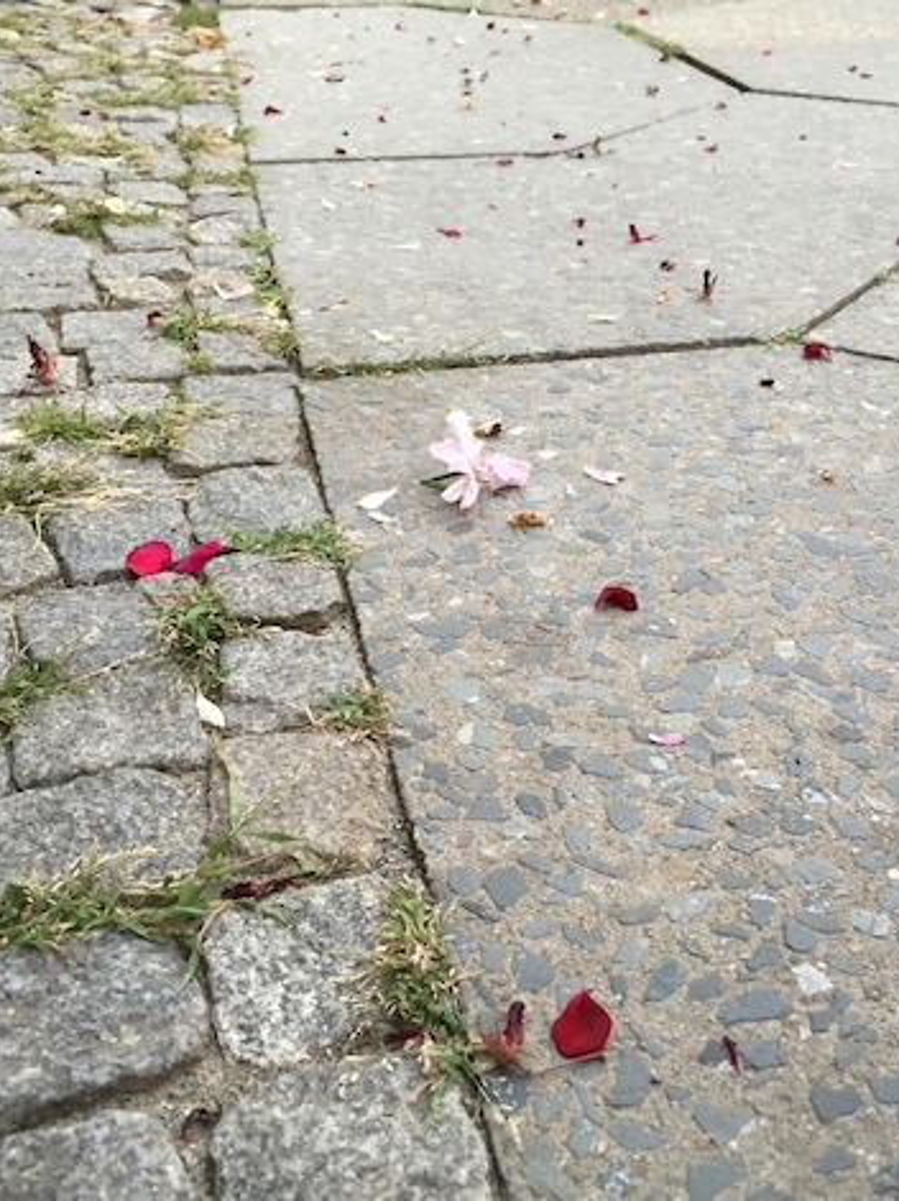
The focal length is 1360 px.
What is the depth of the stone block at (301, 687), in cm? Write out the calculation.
Edge pixels: (222, 680), (366, 680)
Actual size ≈ 4.4 cm
Size in pixels = 366 − 222 = 144 px
Depth = focal length × actual size ÷ size in pixels = 1360 × 4.4 ÷ 144 = 41.6 cm
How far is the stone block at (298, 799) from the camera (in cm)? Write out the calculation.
Edge pixels: (226, 798), (396, 798)
Actual size ≈ 4.6 cm
Size in pixels = 396 − 226 = 170 px
Depth = focal length × actual size ÷ size in pixels = 1360 × 4.6 ÷ 170 = 36.8 cm
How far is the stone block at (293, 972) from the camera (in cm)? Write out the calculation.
Edge pixels: (293, 889), (293, 1065)
Actual size ≈ 4.1 cm
Size in pixels = 1065 − 889 = 176 px
Depth = focal length × actual size ÷ size in pixels = 1360 × 4.1 ÷ 176 = 31.7 cm
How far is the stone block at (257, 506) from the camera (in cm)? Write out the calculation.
Edge pixels: (188, 507), (318, 491)
Actual size ≈ 4.8 cm
Size in pixels = √((318 − 188)² + (507 − 491)²) = 131 px
Depth = focal length × actual size ÷ size in pixels = 1360 × 4.8 ÷ 131 = 49.8 cm
